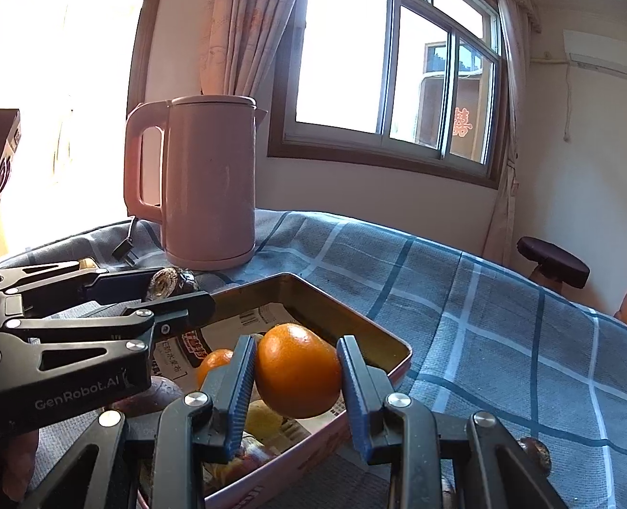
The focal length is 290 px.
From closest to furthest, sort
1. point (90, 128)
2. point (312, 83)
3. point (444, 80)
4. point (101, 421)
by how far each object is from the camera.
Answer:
1. point (101, 421)
2. point (90, 128)
3. point (312, 83)
4. point (444, 80)

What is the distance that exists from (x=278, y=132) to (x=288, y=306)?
0.949 m

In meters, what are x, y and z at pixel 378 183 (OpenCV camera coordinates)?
(0.325, -0.353, 1.398)

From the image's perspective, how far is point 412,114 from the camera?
4.805 ft

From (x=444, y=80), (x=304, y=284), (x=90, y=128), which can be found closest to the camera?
(x=304, y=284)

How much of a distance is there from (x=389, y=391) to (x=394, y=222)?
5.046ft

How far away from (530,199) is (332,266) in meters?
2.375

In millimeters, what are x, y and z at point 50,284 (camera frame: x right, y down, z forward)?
(-140, 14, 109)

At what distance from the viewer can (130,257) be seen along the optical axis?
0.358 metres

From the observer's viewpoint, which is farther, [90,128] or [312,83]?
[312,83]

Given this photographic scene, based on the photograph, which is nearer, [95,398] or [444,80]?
[95,398]

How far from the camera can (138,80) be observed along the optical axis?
2.450ft

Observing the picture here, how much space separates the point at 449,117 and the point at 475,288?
162.2cm

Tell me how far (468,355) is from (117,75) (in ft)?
4.038

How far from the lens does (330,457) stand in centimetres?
15.4

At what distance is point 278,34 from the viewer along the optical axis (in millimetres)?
804

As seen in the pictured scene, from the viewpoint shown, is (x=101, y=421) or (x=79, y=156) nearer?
(x=101, y=421)

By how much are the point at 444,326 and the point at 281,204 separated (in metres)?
0.996

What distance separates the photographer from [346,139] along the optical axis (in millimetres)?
1289

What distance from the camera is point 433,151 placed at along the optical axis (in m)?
1.595

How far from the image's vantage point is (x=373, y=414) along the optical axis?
71 millimetres

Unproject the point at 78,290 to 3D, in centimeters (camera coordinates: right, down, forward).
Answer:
(-13.3, 1.9, 12.6)

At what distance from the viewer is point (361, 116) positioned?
1324mm
